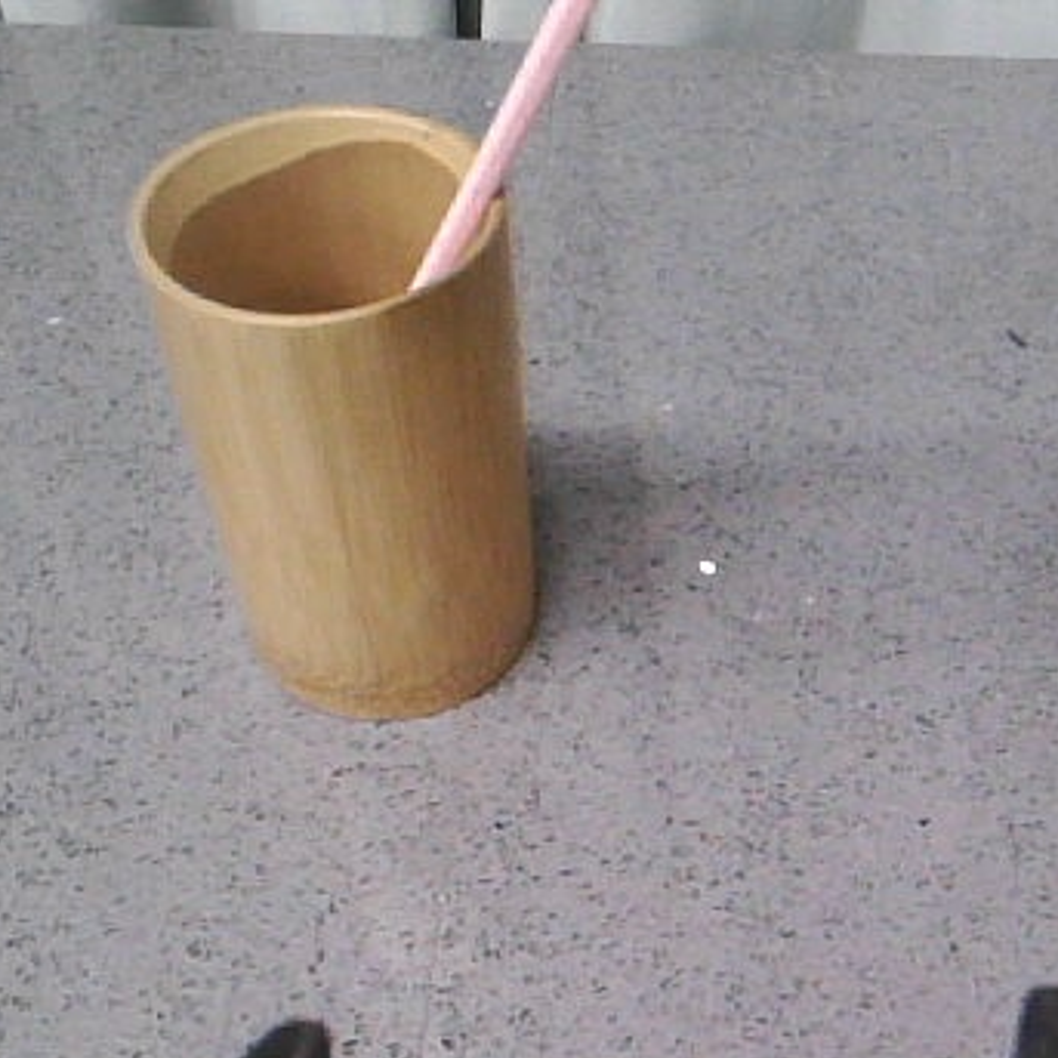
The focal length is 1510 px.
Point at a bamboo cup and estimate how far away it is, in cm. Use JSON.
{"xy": [350, 402], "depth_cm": 31.6}
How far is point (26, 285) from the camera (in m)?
0.52
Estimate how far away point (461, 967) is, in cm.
35.7
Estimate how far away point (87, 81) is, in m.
0.61
